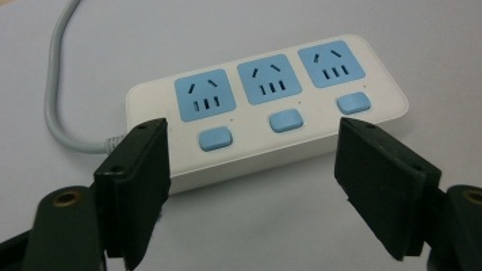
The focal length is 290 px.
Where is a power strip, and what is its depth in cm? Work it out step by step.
Location: (252, 110)
Edges: (252, 57), (281, 164)
Apparent size = √((281 − 252)² + (164 − 57)²) = 111 px
Actual size ≈ 7.3 cm
Distance = focal length × actual size ÷ apparent size = 290 × 7.3 ÷ 111 = 19.1 cm
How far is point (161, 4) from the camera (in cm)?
28.1
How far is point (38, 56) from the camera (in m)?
0.256
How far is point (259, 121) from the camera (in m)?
0.172
